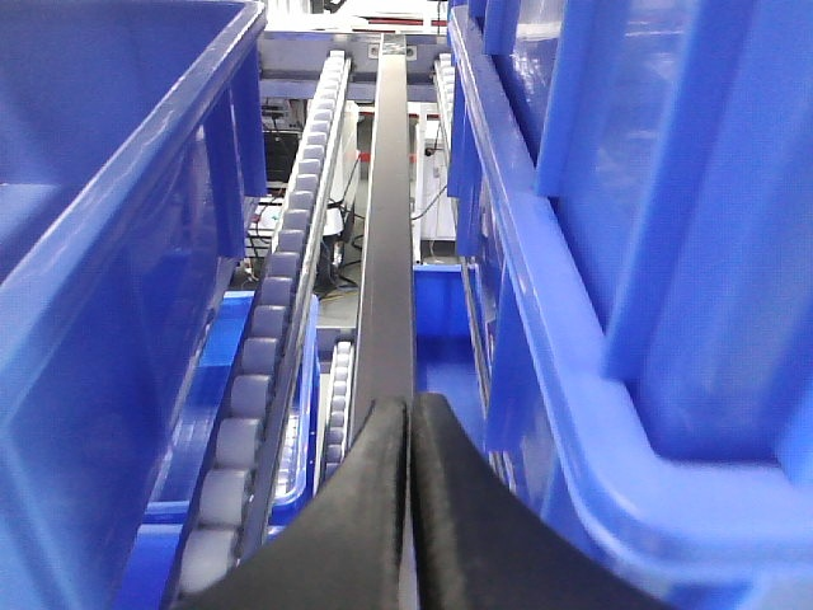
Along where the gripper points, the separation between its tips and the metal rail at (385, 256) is 38.6 cm.
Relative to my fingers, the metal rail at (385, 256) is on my left.
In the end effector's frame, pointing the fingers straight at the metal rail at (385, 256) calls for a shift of 1.3 cm left and 9.2 cm down.
